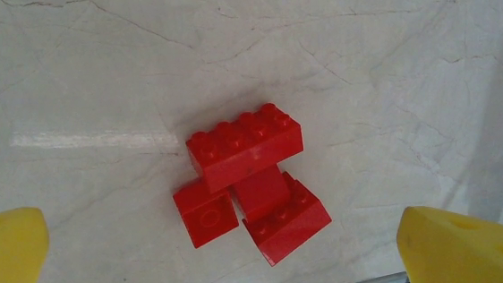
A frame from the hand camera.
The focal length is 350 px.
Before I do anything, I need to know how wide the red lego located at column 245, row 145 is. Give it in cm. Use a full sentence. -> Measured across, the red lego located at column 245, row 145 comes to 3.3 centimeters.
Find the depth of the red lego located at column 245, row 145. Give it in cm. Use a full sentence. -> From the lens, the red lego located at column 245, row 145 is about 20.0 centimeters away.
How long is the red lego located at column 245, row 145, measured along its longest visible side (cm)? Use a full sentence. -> The actual length of the red lego located at column 245, row 145 is close to 6.5 centimeters.
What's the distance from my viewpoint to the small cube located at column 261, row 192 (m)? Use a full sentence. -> From the viewpoint of this photo, the small cube located at column 261, row 192 is 0.220 meters away.
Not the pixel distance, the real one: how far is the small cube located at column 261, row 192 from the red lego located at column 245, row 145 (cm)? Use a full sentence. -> Taking depth into account, the small cube located at column 261, row 192 and the red lego located at column 245, row 145 are 4.0 centimeters apart.
